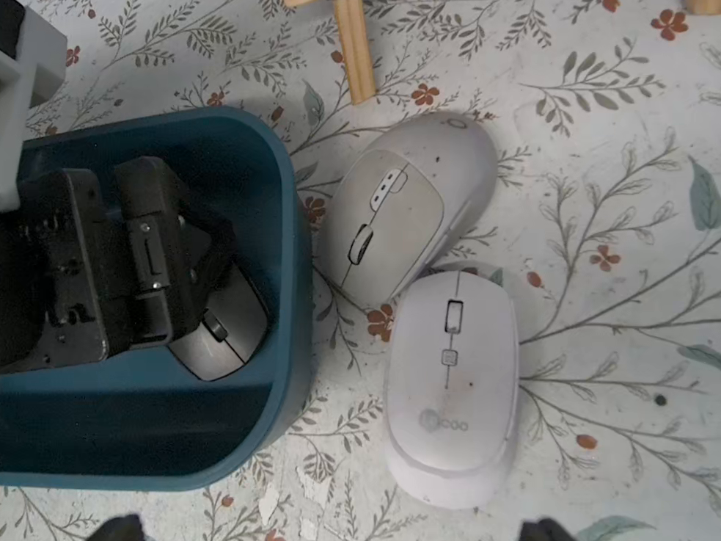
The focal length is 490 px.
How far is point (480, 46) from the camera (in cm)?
28.6
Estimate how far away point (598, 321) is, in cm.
23.0
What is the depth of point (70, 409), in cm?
29.4
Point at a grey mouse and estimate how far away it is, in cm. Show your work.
Pixel: (216, 349)
Edge pixels: (193, 373), (255, 293)
Size in pixels = √((255 - 193)² + (373 - 293)²) = 101 px
True size ≈ 5.1 cm
Depth = focal length · true size / size in pixels = 490 · 5.1 / 101 = 24.7 cm
